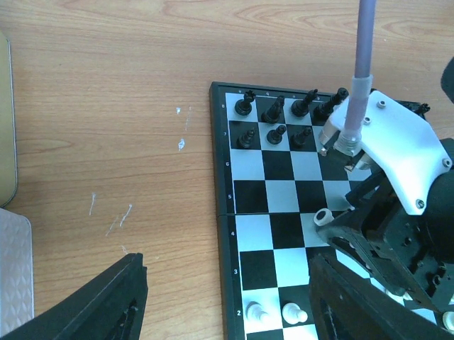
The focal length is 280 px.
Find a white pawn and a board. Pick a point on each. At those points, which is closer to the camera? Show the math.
White pawn: at (294, 314), depth ≈ 22.4 cm
Board: at (272, 187), depth ≈ 26.7 cm
Comparison: 22.4 < 26.7
Closer to the camera: white pawn
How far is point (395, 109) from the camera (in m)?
0.176
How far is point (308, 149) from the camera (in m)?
0.292
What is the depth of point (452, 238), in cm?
15.0
